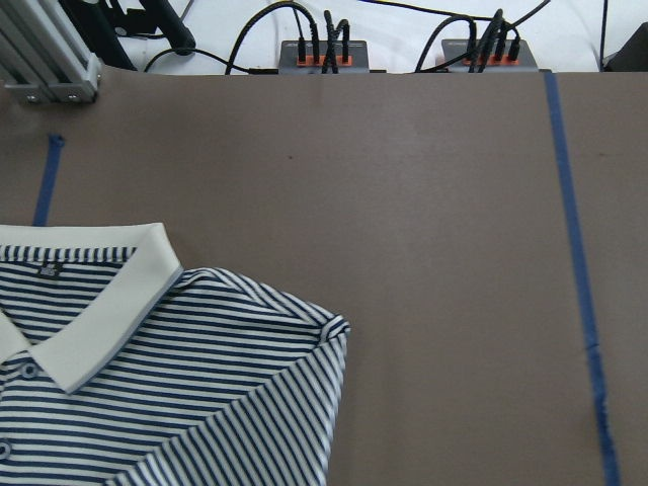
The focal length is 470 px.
Between the spot at pixel (559, 266) and the spot at pixel (466, 52), which is further from where the shot was taken? -> spot at pixel (466, 52)
Can you see whether the spot at pixel (329, 116) or the spot at pixel (522, 387) is farther from the camera? -> spot at pixel (329, 116)
Depth of the spot at pixel (50, 63) from the viewer in cm? Round it. Number only. -> 34
Find the distance between the spot at pixel (414, 383) and the camera. Use cm. Round it. Number only. -> 32
